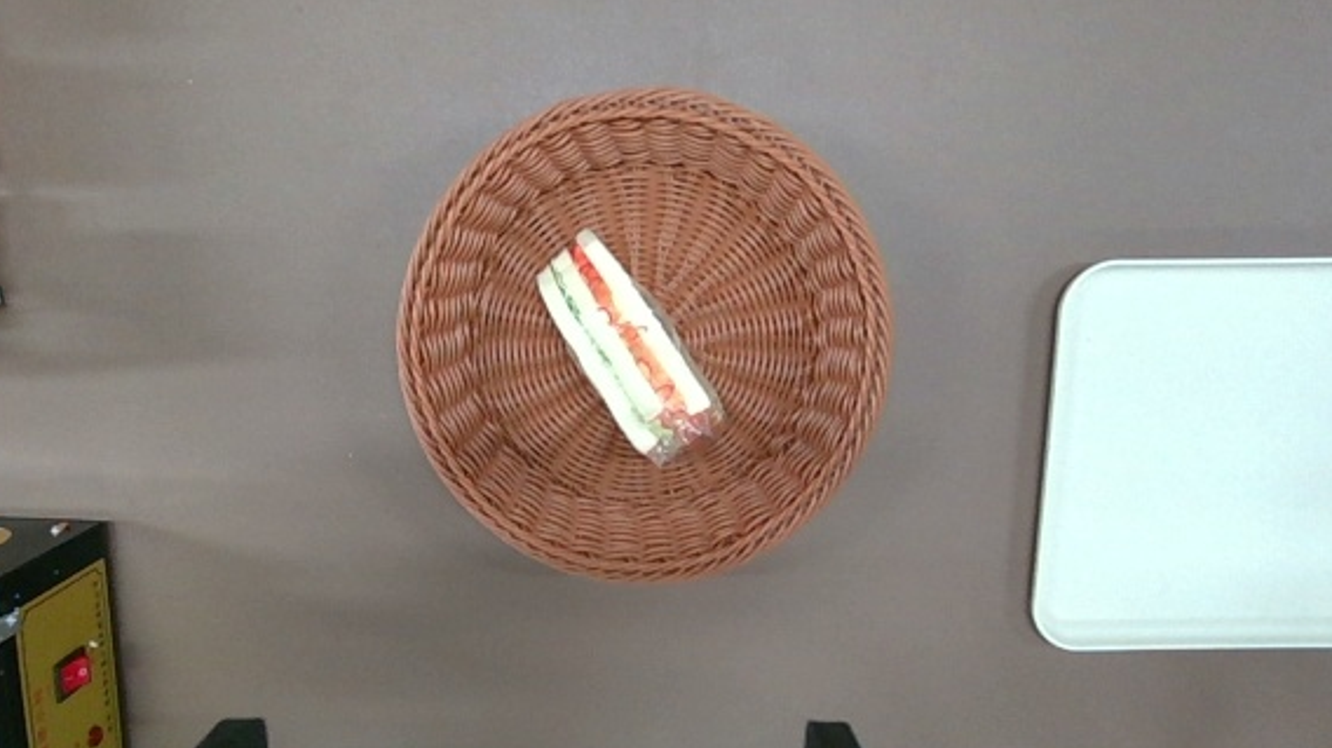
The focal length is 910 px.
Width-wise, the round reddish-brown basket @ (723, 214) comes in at 0.290 m.
